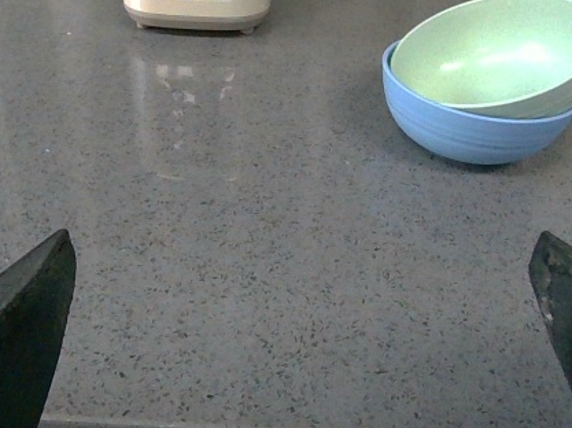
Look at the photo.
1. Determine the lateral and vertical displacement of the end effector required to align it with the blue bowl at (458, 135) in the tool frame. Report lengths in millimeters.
right 126 and down 103
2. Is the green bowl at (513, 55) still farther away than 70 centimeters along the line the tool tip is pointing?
No.
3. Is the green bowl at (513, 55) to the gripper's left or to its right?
right
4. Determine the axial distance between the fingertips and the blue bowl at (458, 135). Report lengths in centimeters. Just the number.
22.2
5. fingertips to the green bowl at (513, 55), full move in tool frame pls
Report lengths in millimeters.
right 198, down 87 and forward 317
